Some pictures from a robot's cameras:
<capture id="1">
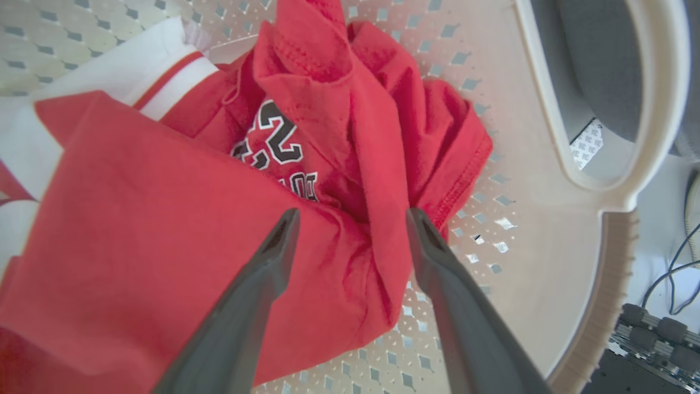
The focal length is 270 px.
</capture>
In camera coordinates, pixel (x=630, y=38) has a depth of seven inches.
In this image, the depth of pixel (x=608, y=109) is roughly eight inches.
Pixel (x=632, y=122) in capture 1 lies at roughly eight inches from the camera.
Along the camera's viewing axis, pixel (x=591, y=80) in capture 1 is eight inches out.
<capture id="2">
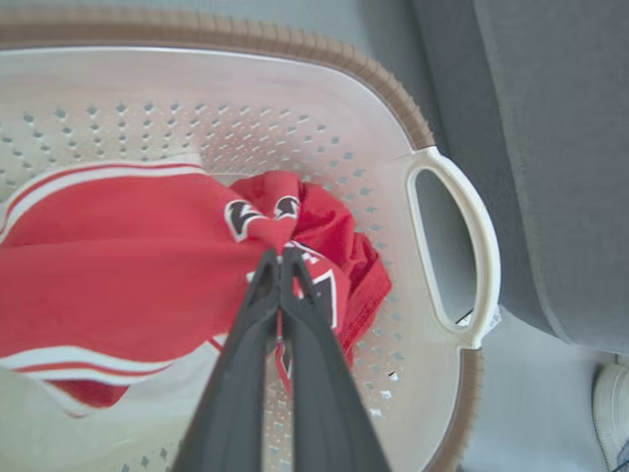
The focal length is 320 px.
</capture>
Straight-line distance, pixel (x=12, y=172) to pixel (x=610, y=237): fifteen inches.
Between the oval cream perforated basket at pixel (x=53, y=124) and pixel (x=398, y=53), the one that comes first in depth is the oval cream perforated basket at pixel (x=53, y=124).
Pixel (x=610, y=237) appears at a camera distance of ten inches.
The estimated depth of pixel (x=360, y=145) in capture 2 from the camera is seven inches.
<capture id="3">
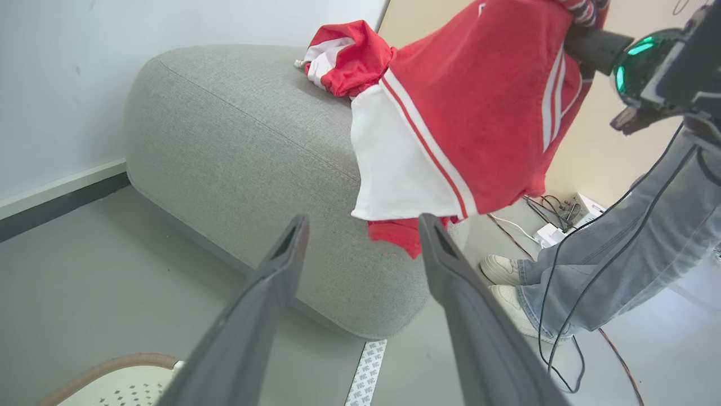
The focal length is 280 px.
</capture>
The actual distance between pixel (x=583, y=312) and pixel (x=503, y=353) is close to twenty-nine inches.
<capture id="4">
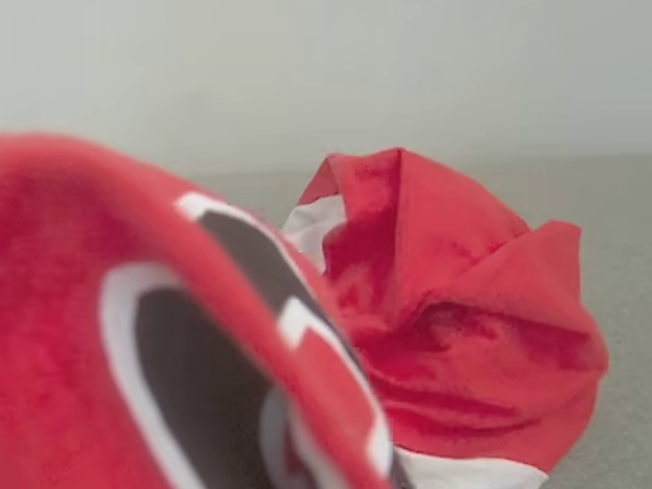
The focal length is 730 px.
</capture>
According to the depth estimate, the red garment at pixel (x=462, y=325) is twelve inches from the camera.
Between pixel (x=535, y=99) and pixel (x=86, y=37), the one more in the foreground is pixel (x=86, y=37).
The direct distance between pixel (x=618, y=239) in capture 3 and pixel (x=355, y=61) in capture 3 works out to twenty-seven inches.
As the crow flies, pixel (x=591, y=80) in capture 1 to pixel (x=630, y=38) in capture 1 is two inches.
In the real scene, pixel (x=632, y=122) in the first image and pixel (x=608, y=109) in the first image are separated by one inch, point to point.
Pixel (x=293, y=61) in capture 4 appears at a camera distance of twenty-eight inches.
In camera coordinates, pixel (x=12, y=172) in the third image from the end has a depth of six inches.
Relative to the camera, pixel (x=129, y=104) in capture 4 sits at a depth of twenty-six inches.
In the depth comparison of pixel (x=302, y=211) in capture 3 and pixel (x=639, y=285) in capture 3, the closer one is pixel (x=302, y=211) in capture 3.
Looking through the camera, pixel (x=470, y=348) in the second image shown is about six inches away.
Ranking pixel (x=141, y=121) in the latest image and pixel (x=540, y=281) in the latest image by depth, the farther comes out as pixel (x=141, y=121) in the latest image.
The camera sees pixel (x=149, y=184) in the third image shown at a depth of seventeen inches.
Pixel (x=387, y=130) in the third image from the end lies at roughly six inches from the camera.
